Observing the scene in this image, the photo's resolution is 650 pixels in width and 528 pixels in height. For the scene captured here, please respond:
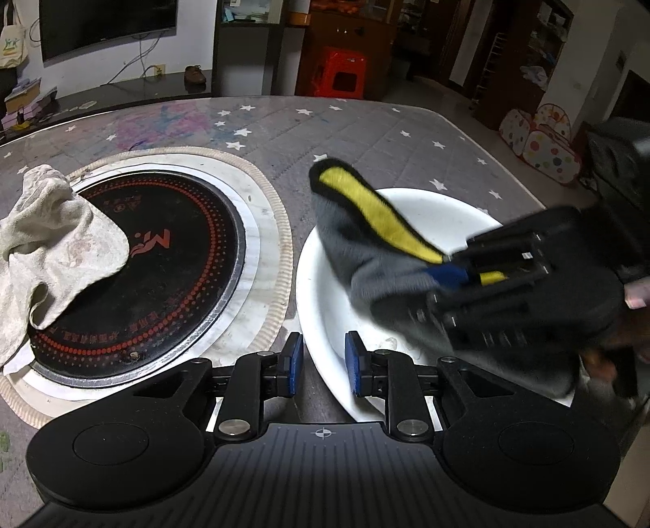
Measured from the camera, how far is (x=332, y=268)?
0.641 ft

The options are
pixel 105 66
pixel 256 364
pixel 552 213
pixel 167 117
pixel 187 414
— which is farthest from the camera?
pixel 105 66

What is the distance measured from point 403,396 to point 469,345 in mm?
76

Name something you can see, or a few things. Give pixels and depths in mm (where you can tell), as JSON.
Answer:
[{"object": "round black induction cooktop", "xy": [171, 276], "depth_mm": 213}, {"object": "table", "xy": [366, 134], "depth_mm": 428}, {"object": "white bowl", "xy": [325, 309], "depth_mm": 177}, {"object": "crumpled beige rag", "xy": [53, 243]}]

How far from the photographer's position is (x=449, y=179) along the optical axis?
38.8cm

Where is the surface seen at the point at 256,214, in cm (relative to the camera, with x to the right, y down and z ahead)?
(-6.0, -4.8, 27.1)

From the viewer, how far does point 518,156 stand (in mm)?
2614

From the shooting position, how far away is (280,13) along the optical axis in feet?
4.338

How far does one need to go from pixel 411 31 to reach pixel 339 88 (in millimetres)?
3005

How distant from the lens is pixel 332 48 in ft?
5.972

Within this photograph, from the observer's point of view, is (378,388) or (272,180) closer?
(378,388)

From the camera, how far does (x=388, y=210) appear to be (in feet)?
0.682

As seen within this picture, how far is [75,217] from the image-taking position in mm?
216

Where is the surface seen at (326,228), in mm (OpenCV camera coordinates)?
(2, -24, 189)

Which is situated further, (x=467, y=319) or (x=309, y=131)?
(x=309, y=131)

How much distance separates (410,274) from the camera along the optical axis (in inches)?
6.98

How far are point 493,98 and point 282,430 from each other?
4204 mm

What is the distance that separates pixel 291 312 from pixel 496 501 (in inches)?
7.21
